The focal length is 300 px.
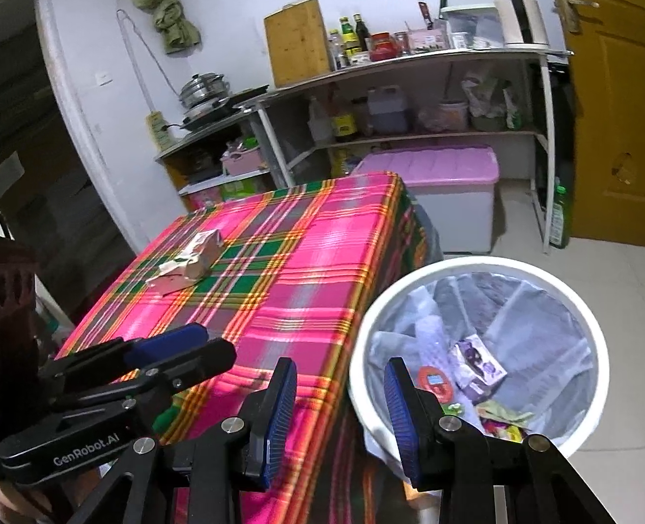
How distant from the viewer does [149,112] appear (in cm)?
132.2

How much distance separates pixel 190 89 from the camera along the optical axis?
140.0 cm

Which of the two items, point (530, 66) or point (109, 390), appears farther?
point (530, 66)

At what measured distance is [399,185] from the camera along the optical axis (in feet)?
1.653

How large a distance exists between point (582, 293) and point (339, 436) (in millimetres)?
973

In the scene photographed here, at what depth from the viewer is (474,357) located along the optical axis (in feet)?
1.061

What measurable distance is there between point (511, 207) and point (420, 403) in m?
1.422

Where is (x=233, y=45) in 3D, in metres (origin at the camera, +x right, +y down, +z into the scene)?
(-0.516, -1.243, 1.347)

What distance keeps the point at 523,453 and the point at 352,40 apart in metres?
1.459

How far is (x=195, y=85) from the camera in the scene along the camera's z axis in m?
1.390

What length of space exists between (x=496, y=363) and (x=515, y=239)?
36.38 inches

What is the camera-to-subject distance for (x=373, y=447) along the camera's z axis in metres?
0.219

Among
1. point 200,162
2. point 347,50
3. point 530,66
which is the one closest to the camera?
point 530,66

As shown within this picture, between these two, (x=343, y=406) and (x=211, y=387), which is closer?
(x=343, y=406)

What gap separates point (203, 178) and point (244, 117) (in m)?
0.535

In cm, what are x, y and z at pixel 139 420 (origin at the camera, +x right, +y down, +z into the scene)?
(-6.8, 5.5, 8.5)

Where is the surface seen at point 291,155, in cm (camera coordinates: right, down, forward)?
(-13.8, -46.9, 126.8)

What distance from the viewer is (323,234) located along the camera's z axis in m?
0.413

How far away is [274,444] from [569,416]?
278 millimetres

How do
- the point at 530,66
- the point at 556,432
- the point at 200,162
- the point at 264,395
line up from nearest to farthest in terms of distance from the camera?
the point at 264,395
the point at 556,432
the point at 530,66
the point at 200,162

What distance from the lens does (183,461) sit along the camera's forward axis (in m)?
0.063

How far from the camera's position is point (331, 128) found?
4.313 feet

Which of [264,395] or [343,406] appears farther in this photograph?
[343,406]
